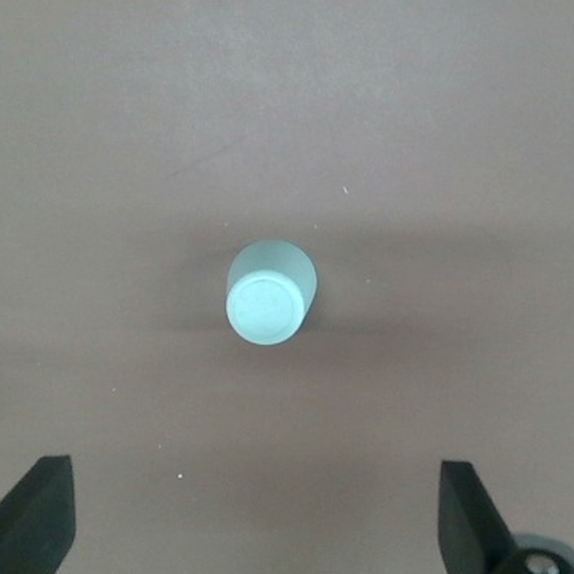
my fingertips and the light blue cup at <273, 279>, less than 52 cm apart? (Y/N)
Answer: Y
